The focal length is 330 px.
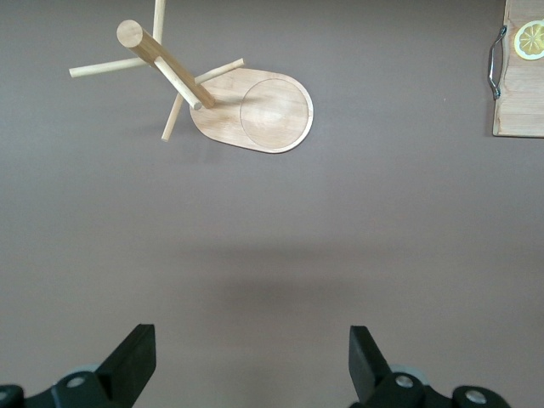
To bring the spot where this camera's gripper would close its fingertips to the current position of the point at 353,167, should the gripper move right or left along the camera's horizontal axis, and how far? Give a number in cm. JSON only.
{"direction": "right", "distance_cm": 14.9}

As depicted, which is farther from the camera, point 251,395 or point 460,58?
point 251,395

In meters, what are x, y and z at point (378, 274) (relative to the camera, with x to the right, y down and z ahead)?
(0.189, 0.121, 0.598)

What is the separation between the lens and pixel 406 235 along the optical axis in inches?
23.15

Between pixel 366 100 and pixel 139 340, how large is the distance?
1.770 ft

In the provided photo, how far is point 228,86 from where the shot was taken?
0.57m

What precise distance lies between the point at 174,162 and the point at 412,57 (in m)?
0.45

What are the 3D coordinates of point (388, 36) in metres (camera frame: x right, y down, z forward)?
(0.194, -0.289, 0.554)

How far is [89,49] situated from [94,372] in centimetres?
63.8

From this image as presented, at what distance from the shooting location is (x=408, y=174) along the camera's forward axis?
577 millimetres

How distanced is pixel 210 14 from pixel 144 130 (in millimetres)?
234

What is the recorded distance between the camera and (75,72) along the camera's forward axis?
1.209 ft

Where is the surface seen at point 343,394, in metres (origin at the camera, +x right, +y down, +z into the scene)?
(0.132, 0.358, 0.626)

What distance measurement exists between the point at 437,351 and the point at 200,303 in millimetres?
451

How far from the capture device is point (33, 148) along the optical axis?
0.61 meters

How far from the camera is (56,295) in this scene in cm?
63.5

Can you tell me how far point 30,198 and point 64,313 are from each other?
230 mm

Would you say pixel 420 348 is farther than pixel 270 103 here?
Yes

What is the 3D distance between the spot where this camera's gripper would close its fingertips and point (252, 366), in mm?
526

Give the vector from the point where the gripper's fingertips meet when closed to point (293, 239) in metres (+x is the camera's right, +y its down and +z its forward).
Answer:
(0.045, -0.005, 0.435)

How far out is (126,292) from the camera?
62.7cm

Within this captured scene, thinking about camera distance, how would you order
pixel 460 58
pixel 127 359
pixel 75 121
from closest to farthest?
pixel 127 359 → pixel 460 58 → pixel 75 121

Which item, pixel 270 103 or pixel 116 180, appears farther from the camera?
pixel 116 180

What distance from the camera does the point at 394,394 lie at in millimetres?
98

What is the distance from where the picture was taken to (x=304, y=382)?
627 mm

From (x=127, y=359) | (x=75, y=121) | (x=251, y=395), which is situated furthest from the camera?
(x=251, y=395)

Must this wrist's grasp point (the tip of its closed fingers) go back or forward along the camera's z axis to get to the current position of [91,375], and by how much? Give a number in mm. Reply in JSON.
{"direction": "back", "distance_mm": 57}
